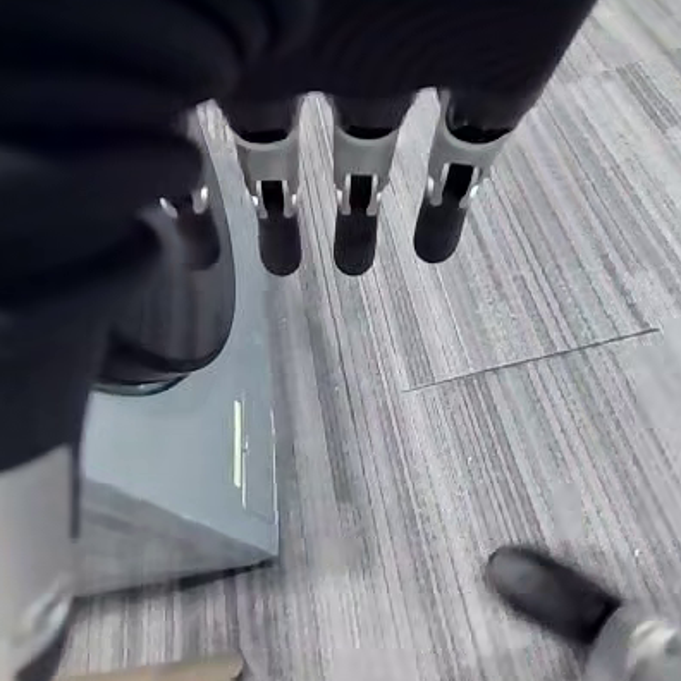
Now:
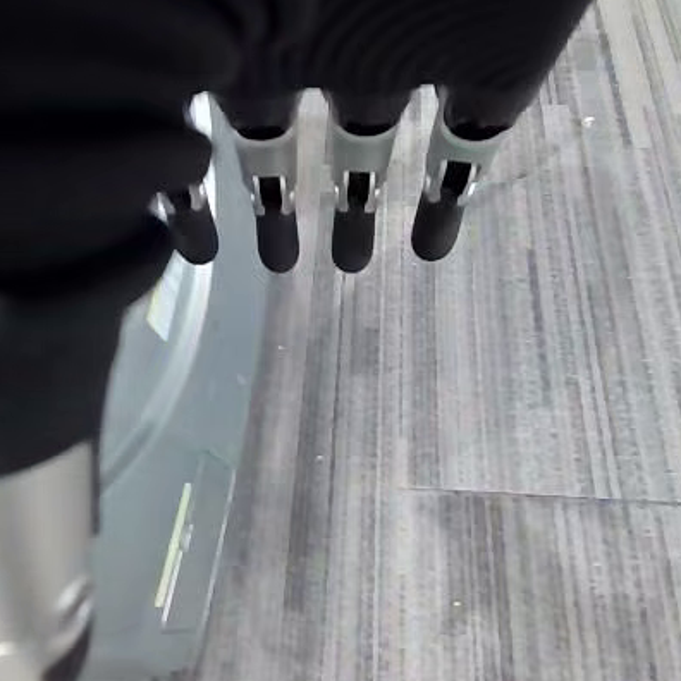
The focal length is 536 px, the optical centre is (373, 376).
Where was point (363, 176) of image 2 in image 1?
on the gripper
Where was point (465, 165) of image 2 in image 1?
on the gripper
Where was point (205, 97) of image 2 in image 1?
on the gripper
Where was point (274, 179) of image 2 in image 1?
on the gripper
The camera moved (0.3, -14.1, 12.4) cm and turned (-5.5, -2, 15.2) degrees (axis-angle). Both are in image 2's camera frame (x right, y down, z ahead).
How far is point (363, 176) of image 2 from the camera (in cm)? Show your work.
In image 1: it moves with the camera, so can't triangulate
Depth ≈ 14.8 cm
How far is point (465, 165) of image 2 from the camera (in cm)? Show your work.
In image 1: it moves with the camera, so can't triangulate
Depth ≈ 14.8 cm
